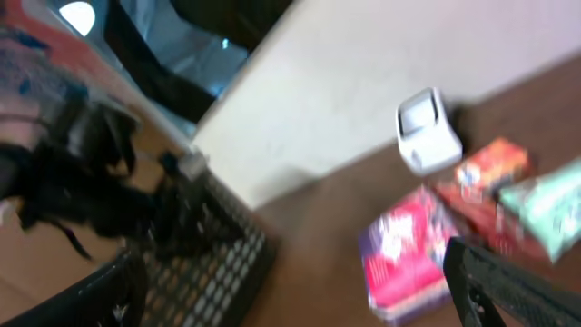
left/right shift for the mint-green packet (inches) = 9.6 right
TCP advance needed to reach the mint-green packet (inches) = 6.7
